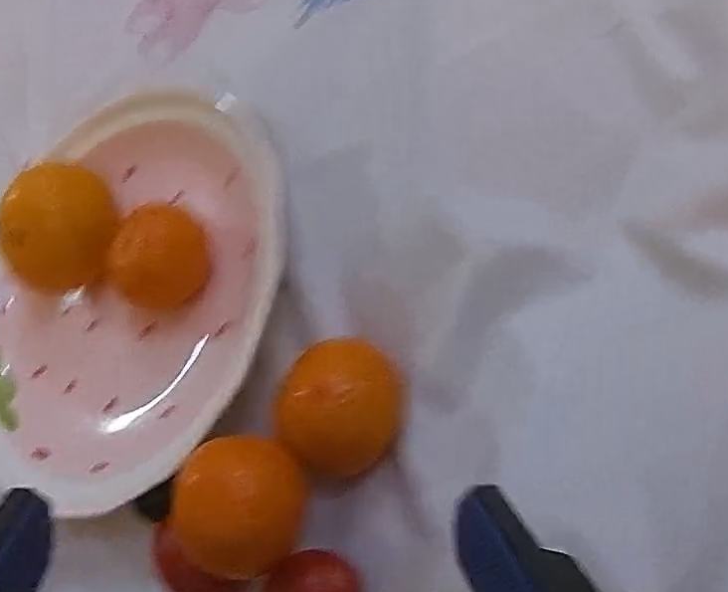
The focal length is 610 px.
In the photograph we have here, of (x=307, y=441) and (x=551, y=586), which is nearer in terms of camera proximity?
(x=551, y=586)

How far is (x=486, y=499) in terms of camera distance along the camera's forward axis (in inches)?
4.20

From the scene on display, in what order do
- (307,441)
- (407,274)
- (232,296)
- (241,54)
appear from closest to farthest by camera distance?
(307,441), (407,274), (232,296), (241,54)

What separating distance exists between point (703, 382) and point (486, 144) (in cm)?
10.2

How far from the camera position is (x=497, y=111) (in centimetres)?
20.1

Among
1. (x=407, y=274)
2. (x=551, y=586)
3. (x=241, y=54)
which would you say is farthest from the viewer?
(x=241, y=54)

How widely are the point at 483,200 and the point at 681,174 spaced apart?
66mm

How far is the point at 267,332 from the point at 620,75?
157 mm

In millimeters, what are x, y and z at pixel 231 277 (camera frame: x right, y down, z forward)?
(-52, -8, 237)

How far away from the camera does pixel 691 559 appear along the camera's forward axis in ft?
0.428

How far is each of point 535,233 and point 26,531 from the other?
0.159 m

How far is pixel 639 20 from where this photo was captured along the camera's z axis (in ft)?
0.609

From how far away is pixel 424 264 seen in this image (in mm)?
199

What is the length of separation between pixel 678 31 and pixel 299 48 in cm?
15.4

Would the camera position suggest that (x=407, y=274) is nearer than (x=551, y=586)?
No

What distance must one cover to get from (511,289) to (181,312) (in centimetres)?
13.6

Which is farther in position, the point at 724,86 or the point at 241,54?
the point at 241,54

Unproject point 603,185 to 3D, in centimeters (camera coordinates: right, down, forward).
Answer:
(7.5, -3.4, 18.0)

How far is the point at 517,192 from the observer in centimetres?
19.1

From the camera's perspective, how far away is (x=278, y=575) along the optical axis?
0.169 metres

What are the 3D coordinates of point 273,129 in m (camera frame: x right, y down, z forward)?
(-0.036, -0.068, 0.242)

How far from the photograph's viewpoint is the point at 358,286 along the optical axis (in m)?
0.210

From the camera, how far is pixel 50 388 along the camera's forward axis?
26.5 cm
